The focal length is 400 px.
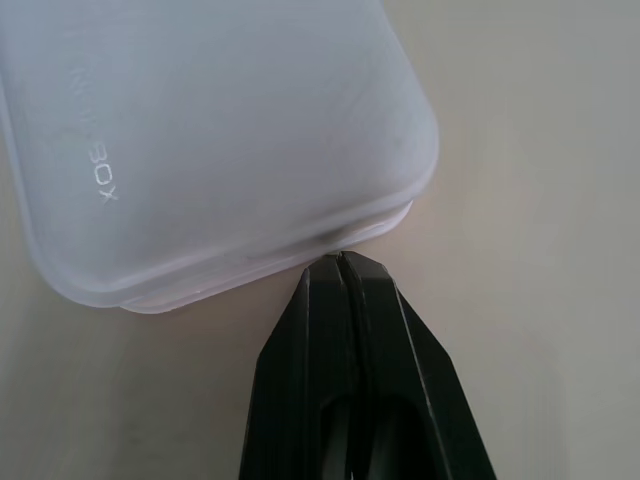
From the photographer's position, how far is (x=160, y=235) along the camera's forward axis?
0.279ft

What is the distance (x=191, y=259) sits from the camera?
0.084 metres

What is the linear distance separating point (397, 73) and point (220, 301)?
0.227ft

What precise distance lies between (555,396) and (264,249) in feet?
0.253

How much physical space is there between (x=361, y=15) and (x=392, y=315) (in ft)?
0.246

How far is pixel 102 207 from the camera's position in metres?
0.086

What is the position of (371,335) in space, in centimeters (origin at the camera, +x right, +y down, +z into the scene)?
(0.9, 1.5, 6.2)

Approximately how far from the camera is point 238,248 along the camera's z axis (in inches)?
3.35

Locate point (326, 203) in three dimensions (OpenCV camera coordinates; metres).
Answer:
(0.003, -0.008, 0.087)

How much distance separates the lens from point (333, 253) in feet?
0.311

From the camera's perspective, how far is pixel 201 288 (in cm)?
9.1

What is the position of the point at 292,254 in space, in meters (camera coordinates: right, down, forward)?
(-0.005, 0.003, 0.090)

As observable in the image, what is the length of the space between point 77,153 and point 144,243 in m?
0.027

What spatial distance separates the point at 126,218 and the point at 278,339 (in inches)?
1.81

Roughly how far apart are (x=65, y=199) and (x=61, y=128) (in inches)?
0.69

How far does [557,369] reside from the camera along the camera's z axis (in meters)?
0.095

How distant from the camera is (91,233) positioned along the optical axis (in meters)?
0.086

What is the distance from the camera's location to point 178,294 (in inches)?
3.54
